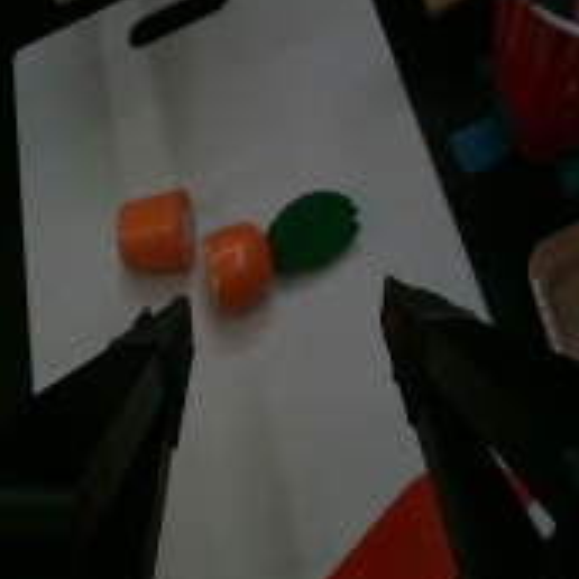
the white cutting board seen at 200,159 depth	14.0in
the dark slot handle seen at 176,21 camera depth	15.6in
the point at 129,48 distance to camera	15.6in
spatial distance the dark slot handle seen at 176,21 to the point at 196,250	6.0in
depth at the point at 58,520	2.8in
